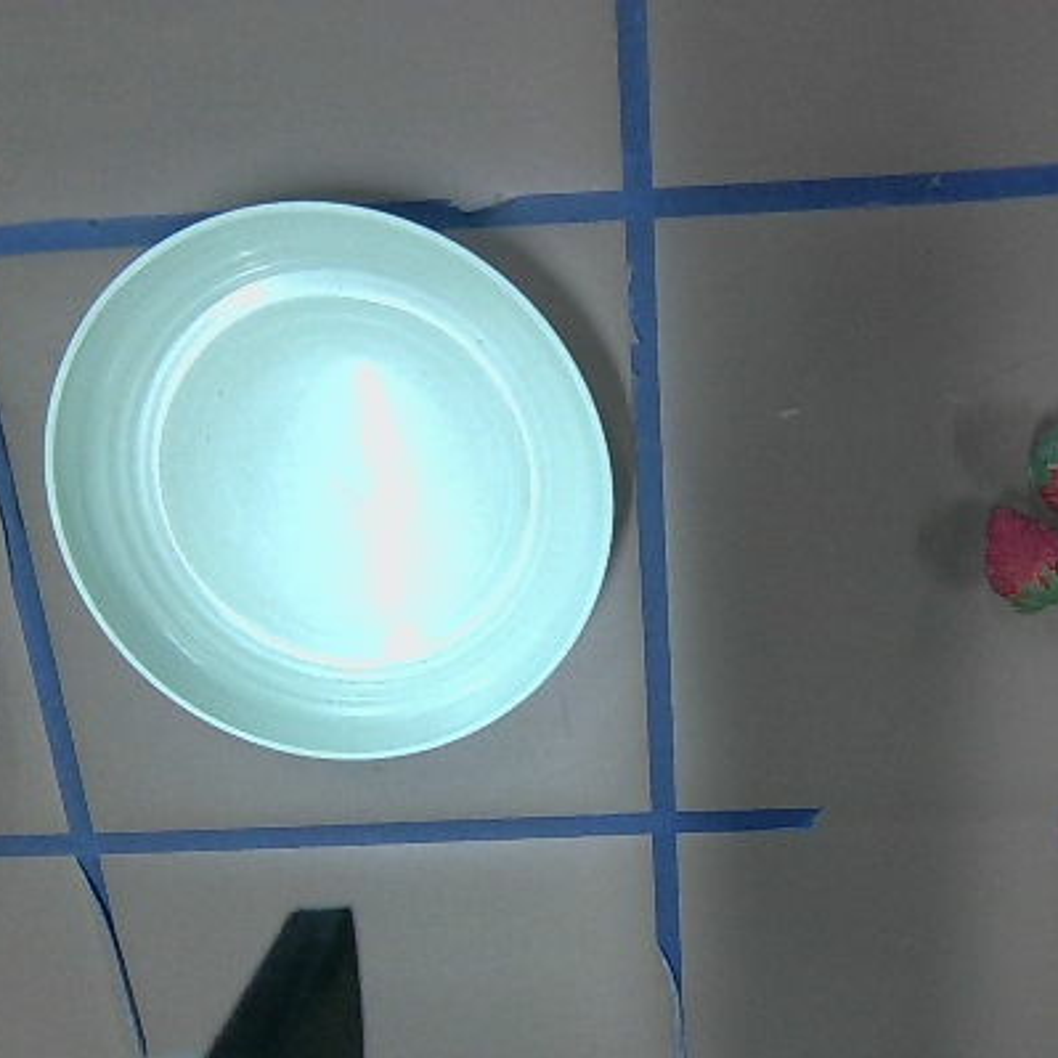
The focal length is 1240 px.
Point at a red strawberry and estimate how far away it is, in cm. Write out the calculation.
Pixel: (1032, 568)
Opposite edges: (1011, 600), (1044, 525)
Apparent size = sqrt((1044 - 1011)**2 + (600 - 525)**2) = 82 px
Physical size ~ 2.9 cm
Depth = focal length * physical size / apparent size = 1240 * 2.9 / 82 = 43.9 cm
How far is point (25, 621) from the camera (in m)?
0.473
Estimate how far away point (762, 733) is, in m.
0.485
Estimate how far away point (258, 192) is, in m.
0.418
